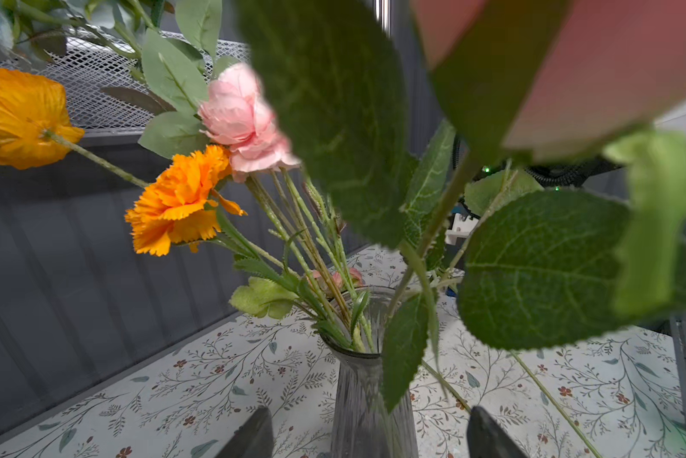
the green leaf @ (x=535, y=299) horizontal offset from tool tip (cm): 4 to the right
gap fingertips the rose @ (x=237, y=115) (cm): 17
measured fingertip distance to the stem @ (x=52, y=134) (cm): 27
depth to the green leaf @ (x=535, y=299) (cm): 8
tool tip to the smoky ribbed vase @ (x=374, y=455) (cm): 22
the green leaf @ (x=535, y=299) vertical alignment error from the gripper's centerline, hand camera (cm): 4 up
